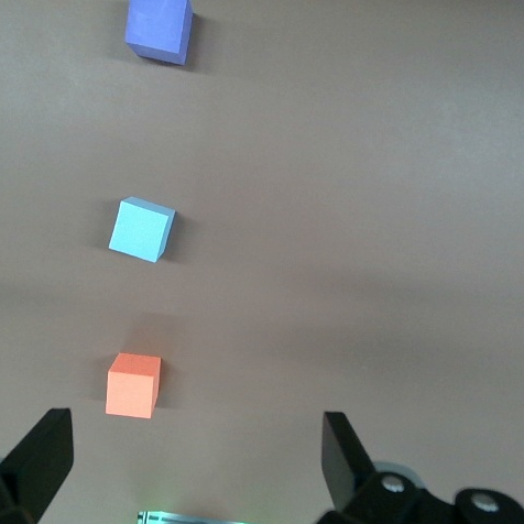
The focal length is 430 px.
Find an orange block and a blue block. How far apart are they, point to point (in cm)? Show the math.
Orange block: pixel (134, 385), depth ≈ 55.8 cm
Blue block: pixel (142, 230), depth ≈ 50.5 cm
Offset across the image ≈ 20.0 cm
Depth offset = 55.8 - 50.5 = 5.3 cm
Distance = √(offset across the image² + depth offset²) = √(20.0² + 5.3²) = 20.7 cm
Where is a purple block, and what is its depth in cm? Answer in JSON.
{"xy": [159, 29], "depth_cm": 45.2}
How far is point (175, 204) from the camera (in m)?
0.557
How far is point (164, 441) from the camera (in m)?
0.645
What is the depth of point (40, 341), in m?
0.604
